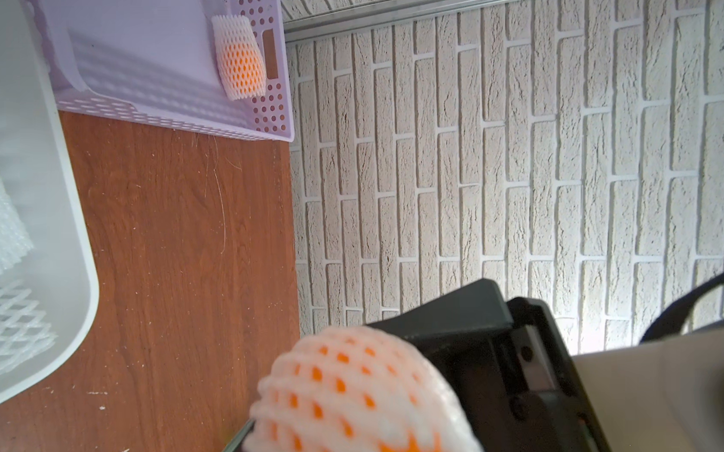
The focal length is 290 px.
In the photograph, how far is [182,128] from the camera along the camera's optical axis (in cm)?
34.2

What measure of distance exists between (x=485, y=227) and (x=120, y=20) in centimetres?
63.2

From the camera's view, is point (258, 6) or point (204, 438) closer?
point (204, 438)

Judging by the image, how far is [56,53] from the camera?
179 mm

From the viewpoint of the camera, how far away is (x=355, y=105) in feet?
2.20

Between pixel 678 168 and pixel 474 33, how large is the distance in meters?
0.45

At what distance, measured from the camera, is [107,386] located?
0.852 feet

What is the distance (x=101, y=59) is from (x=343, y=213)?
47.7 centimetres

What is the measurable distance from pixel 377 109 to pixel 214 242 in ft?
1.44

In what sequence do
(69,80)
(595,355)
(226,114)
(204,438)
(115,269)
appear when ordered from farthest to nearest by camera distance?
(226,114) → (204,438) → (115,269) → (69,80) → (595,355)

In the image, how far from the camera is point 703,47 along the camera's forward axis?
0.53 meters

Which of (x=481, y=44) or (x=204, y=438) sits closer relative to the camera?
(x=204, y=438)

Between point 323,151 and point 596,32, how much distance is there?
56.9 cm

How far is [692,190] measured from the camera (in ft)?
1.78

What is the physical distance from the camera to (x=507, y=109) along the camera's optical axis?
605mm

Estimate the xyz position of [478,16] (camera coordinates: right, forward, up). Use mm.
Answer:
(232, 608, 389)

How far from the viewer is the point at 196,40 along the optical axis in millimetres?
394

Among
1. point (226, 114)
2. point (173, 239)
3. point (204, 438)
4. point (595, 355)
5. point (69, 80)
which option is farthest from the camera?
point (226, 114)

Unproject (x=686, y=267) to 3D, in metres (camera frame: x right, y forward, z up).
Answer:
(0.611, 0.552, -0.075)

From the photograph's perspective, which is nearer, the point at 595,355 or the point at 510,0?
the point at 595,355

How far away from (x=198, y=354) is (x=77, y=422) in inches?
5.41

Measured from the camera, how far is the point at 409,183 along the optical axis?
0.66m

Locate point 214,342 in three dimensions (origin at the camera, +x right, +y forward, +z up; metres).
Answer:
(-0.210, 0.399, -0.156)
